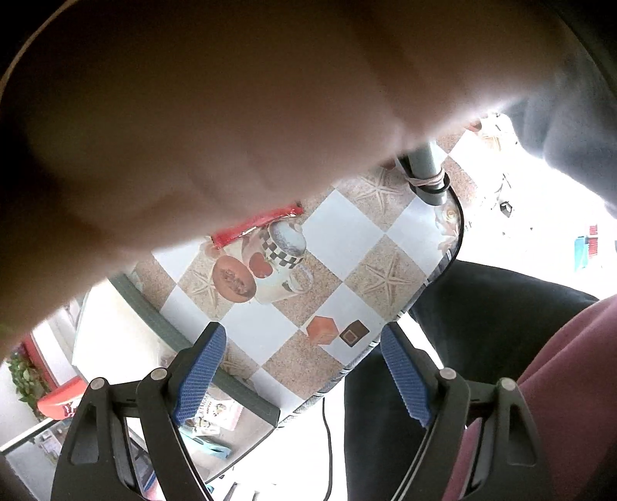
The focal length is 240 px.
point (185, 379) or point (236, 321) in front ... Point (185, 379).
point (288, 454) or point (146, 344) in front ... Point (146, 344).
the table seen at (339, 247) to point (269, 375) dist ... 14.8 cm.
point (235, 303) camera depth ... 22.5 cm.
the table seen at (339, 247) depth ... 21.6 cm.
estimated depth of point (277, 253) ... 22.0 cm.
straight-line distance point (236, 321) to point (277, 253) ... 8.0 cm.
camera depth of point (269, 375) ... 22.4 cm.
